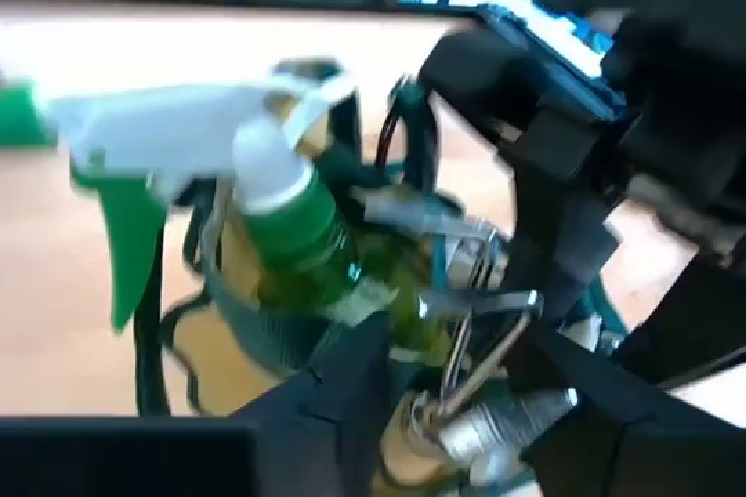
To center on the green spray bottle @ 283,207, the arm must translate left.
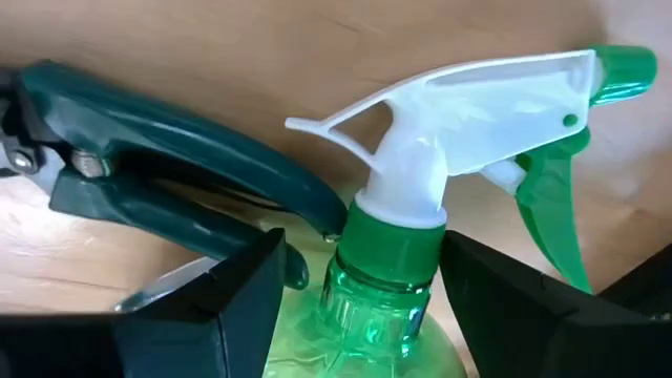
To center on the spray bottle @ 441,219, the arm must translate right.
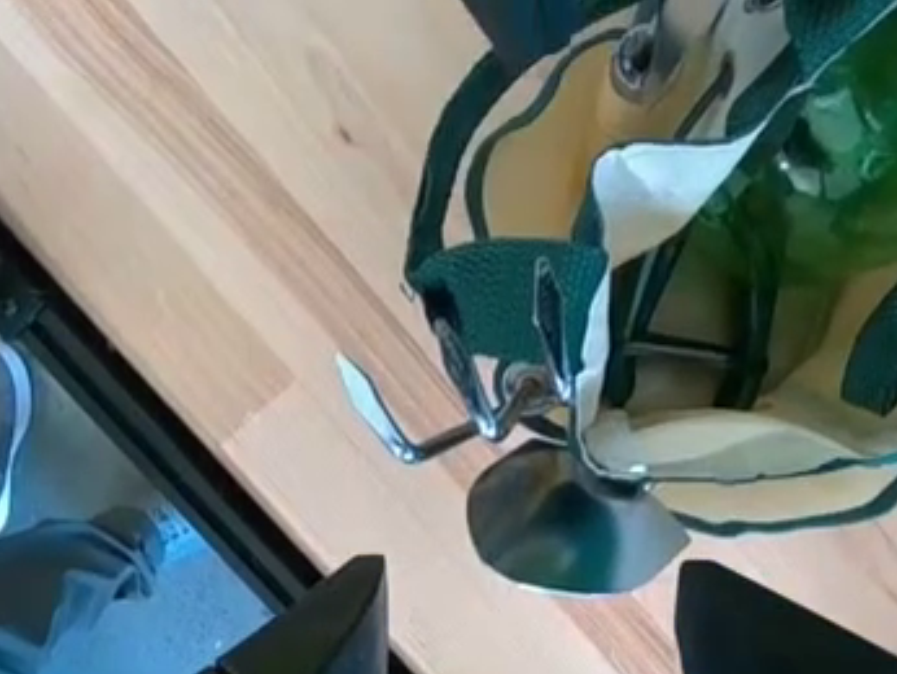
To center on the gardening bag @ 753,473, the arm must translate right.
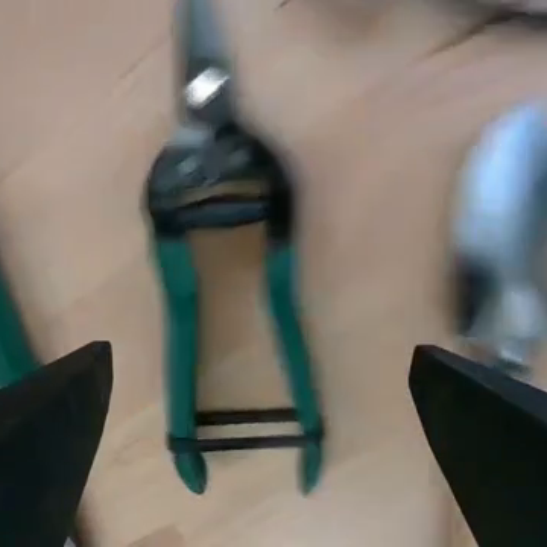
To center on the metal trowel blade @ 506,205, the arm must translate right.
